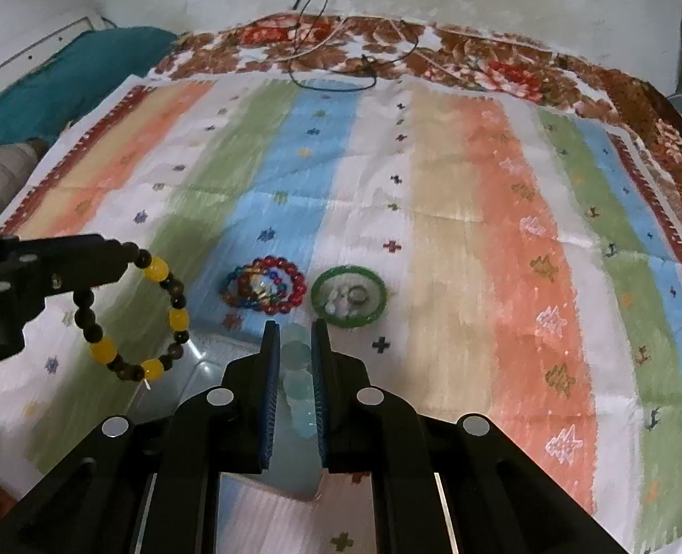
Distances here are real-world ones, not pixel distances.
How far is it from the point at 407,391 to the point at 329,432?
216mm

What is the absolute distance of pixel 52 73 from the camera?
1.721 feet

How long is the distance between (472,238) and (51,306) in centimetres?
50.7

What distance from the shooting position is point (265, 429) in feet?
0.24

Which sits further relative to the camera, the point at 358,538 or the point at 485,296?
the point at 485,296

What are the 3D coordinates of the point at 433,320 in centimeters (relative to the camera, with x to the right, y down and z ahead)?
(8.8, 4.2, 31.4)

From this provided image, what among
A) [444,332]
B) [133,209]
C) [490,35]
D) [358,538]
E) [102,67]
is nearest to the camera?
[358,538]

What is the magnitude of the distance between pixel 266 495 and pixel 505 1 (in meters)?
1.12

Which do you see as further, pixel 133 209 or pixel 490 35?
pixel 490 35

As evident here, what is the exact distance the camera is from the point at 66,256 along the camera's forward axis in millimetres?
90

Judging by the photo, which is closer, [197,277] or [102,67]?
[197,277]

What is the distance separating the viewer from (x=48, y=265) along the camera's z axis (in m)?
0.08

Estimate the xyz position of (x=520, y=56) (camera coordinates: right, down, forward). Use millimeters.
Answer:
(504, -568, 677)

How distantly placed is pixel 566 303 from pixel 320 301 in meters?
0.28

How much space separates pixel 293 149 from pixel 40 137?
1.938 ft

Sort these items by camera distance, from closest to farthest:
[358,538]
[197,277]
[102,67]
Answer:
1. [358,538]
2. [197,277]
3. [102,67]

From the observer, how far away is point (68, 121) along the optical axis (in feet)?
1.75

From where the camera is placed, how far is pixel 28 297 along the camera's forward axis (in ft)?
0.22

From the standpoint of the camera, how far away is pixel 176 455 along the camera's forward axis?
5.7cm

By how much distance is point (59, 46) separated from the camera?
0.62 metres

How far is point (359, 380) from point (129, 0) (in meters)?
1.35

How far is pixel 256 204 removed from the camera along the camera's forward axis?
41.0cm

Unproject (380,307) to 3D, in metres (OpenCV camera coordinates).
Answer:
(0.038, 0.029, 0.323)
